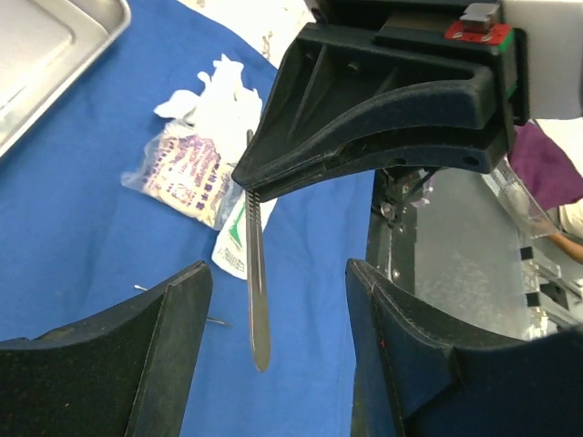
gripper tip distance to the tray at [53, 38]: 33.2 cm
